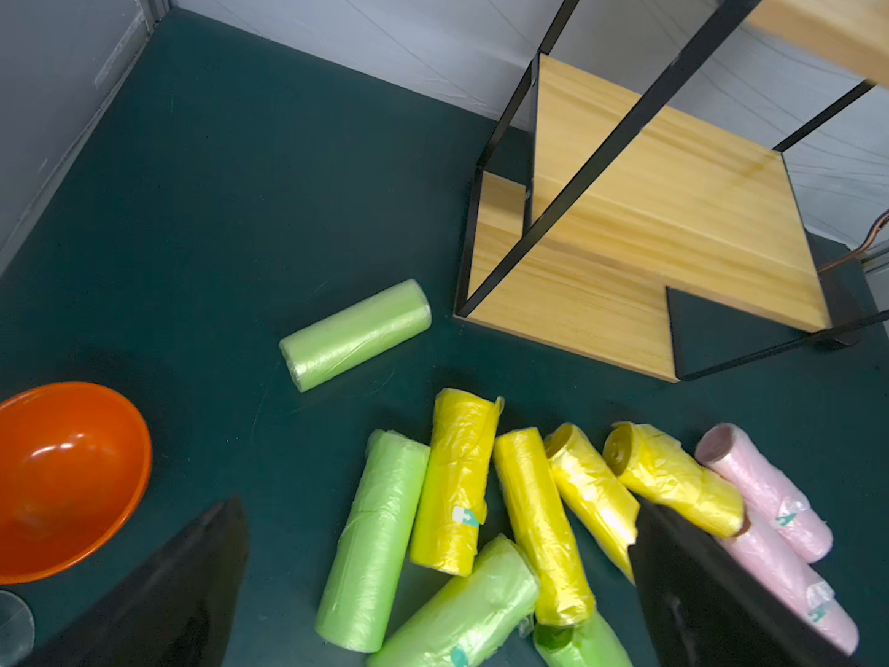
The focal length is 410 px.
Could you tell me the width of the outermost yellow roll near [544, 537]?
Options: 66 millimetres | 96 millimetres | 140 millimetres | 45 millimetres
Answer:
45 millimetres
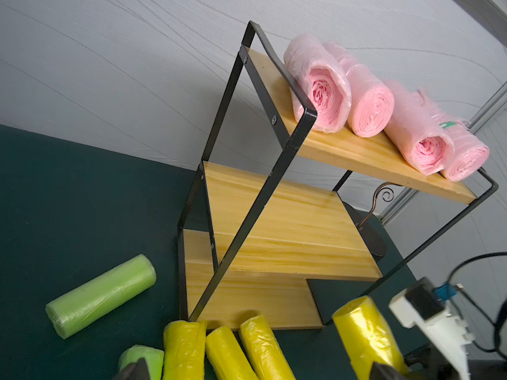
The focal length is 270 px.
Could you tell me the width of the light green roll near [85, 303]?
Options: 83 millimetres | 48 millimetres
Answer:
48 millimetres
